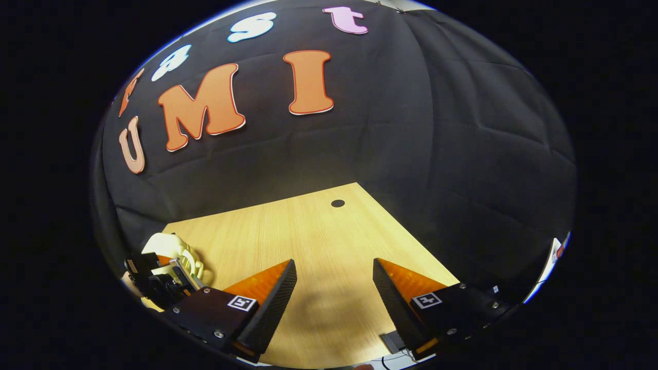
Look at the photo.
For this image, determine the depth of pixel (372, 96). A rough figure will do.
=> 53cm
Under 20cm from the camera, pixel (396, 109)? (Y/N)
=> N
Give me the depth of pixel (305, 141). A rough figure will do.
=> 58cm
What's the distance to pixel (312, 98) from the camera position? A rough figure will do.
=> 49cm
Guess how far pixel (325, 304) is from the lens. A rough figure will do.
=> 27cm
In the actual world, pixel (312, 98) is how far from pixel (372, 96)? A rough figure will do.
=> 23cm
